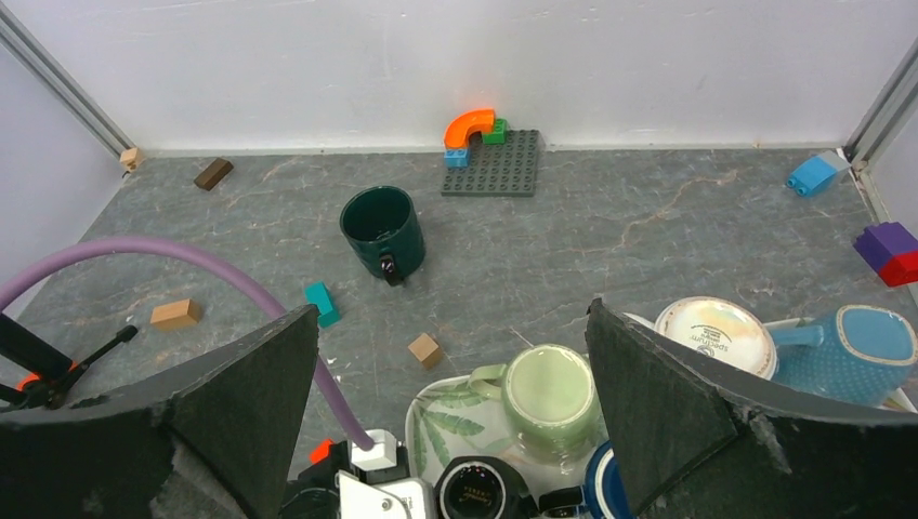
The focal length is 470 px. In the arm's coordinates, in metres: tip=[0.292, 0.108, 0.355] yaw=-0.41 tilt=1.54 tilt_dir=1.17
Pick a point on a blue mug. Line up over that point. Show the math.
Blue mug: at (849, 354)
Going straight down, the gripper lands at: (522, 508)
Error right in the picture ≈ 0.258 m
Error up in the picture ≈ 0.081 m
Picture right, in the arm's axes = (cos(yaw), sin(yaw)) = (cos(-0.41), sin(-0.41)) = (0.917, -0.399)
Picture up, in the arm's axes = (-sin(yaw), cos(yaw)) = (0.399, 0.917)
Move = error right × picture right + error up × picture up = 0.258 × (0.917, -0.399) + 0.081 × (0.399, 0.917) = (0.269, -0.029) m
New position = tip + move = (0.292, 0.108) + (0.269, -0.029) = (0.561, 0.079) m
Length of the move = √(0.269² + (-0.029)²) = 0.271 m
Lined up already (within 0.02 m)? 0.271 ≥ 0.02, so no
